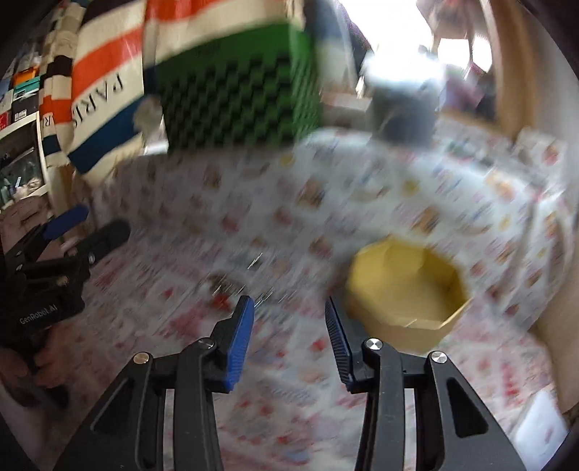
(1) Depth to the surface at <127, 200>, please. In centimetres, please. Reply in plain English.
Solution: Close to 36.1 cm.
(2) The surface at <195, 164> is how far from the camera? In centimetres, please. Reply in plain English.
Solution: Maybe 26.8 cm.
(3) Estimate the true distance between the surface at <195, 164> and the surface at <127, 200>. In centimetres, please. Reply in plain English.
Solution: Straight line: 22.8 cm.
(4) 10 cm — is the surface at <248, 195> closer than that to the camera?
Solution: Nope.
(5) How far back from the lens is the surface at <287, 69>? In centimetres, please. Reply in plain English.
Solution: Around 15.3 cm.
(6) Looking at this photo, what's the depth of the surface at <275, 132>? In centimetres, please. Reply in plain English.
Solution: It's roughly 19.5 cm from the lens.
